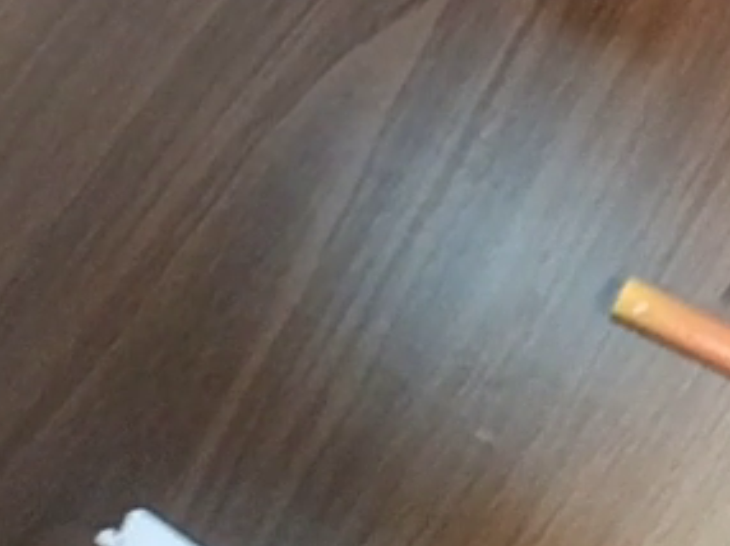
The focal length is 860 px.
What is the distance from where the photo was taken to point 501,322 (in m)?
0.214

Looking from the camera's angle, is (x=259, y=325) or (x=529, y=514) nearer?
(x=529, y=514)

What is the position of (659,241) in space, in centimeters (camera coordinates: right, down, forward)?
(7.5, -0.8, 21.0)

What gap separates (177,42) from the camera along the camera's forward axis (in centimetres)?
24.6

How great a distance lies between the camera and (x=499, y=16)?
228 mm

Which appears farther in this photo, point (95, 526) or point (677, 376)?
point (95, 526)

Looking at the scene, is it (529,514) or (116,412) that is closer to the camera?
(529,514)

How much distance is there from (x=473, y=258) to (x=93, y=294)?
10.7cm

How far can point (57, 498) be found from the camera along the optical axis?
230mm

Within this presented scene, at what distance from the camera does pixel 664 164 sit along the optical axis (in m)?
0.212

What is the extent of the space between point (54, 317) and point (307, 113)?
9.3 centimetres

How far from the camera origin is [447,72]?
22.8 cm

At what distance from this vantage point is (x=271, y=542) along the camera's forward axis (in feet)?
0.711

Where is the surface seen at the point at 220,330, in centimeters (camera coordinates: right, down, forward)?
(-3.9, 1.5, 22.8)

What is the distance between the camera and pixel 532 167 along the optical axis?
0.219 metres

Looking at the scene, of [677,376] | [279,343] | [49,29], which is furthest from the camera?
[49,29]

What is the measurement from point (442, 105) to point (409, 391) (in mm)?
76

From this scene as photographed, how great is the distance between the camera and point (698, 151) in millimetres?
211

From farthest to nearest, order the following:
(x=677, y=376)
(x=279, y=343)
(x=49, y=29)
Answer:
1. (x=49, y=29)
2. (x=279, y=343)
3. (x=677, y=376)

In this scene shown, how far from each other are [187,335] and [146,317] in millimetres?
13

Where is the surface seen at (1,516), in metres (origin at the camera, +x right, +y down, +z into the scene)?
(-0.108, 0.072, 0.233)

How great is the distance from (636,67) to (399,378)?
104 mm

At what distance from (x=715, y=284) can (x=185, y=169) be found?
5.78 inches
